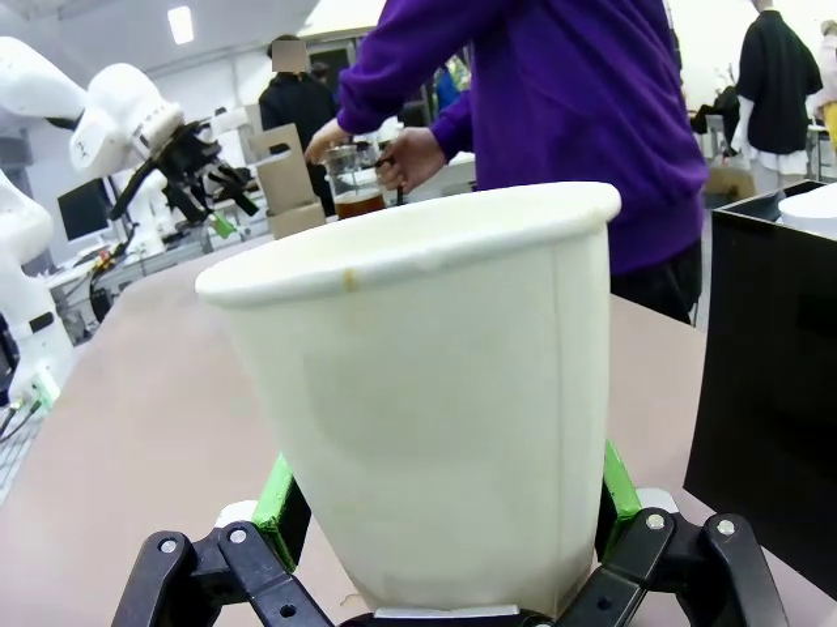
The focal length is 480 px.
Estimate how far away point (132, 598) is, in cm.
7.0
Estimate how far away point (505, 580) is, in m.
0.089
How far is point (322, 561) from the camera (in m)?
0.218
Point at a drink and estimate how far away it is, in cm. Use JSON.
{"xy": [353, 203], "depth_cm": 76.9}
